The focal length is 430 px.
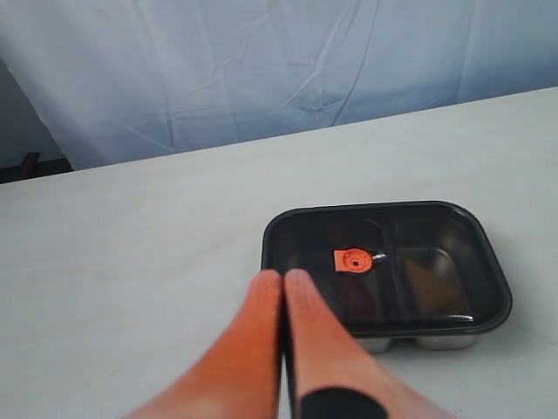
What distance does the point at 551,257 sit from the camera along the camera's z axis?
48.0 centimetres

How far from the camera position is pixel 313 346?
0.079 meters

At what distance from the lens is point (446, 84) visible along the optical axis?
76.6cm

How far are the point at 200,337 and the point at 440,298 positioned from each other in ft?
0.801

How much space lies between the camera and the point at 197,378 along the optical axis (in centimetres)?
6.9

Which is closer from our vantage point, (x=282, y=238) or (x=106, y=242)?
(x=282, y=238)

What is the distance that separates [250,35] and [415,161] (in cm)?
30.7

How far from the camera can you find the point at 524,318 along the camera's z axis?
431mm

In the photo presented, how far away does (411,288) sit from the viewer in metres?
0.420

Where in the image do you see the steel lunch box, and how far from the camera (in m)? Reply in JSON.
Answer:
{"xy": [453, 339], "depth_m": 0.396}

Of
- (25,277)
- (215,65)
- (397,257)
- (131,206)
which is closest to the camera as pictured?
(397,257)

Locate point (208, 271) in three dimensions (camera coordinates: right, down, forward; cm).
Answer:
(-8.2, 9.7, 51.1)

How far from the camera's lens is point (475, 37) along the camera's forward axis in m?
0.709

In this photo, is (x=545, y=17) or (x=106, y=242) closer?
(x=106, y=242)

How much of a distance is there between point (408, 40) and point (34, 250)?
2.072ft

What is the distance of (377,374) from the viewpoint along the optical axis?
70mm

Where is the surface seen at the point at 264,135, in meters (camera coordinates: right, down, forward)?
(-0.024, -0.099, 0.778)

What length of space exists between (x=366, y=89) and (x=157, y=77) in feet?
1.153
